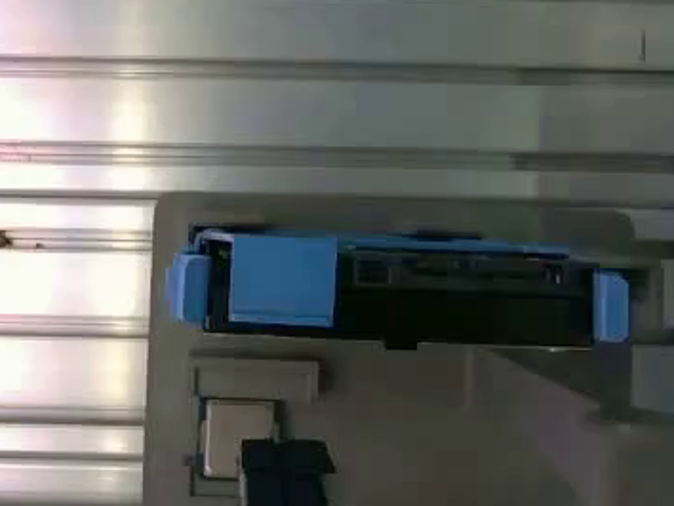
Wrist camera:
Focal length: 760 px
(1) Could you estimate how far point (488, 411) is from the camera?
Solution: 35.6 cm.
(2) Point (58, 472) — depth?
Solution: 34.0 cm.
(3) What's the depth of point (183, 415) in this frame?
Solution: 33.5 cm.
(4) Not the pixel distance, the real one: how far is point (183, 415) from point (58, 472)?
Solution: 6.6 cm.
